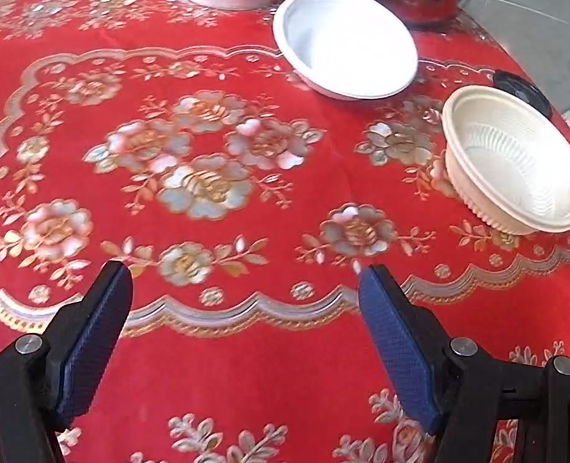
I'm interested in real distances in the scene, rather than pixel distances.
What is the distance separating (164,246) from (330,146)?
147mm

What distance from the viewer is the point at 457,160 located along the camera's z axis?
241mm

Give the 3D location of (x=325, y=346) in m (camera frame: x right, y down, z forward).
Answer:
(0.023, 0.064, 0.206)

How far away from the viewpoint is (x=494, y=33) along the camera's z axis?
2.351 feet

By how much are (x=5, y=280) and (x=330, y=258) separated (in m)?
0.202

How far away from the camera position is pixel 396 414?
0.189 metres

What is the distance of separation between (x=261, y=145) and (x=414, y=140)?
5.24 inches

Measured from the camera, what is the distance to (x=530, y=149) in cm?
30.1

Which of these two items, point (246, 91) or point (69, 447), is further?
point (246, 91)

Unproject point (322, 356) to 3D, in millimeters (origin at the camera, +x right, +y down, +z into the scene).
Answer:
(21, 69, 202)

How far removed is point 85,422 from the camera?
0.520 ft

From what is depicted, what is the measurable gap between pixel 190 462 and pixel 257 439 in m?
0.035

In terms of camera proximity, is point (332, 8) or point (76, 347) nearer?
point (76, 347)

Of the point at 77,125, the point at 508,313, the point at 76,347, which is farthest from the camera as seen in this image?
the point at 77,125

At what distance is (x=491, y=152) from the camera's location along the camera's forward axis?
315 millimetres

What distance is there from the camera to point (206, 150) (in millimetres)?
269

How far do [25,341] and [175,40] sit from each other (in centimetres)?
35.7

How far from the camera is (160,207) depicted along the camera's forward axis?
0.236m

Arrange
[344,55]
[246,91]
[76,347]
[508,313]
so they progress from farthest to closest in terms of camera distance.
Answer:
1. [344,55]
2. [246,91]
3. [508,313]
4. [76,347]

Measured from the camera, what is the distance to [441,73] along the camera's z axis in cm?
38.3

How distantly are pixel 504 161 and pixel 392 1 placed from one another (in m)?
0.241

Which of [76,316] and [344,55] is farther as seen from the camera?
[344,55]

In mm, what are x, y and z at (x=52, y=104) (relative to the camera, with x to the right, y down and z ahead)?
(-198, -104, 271)
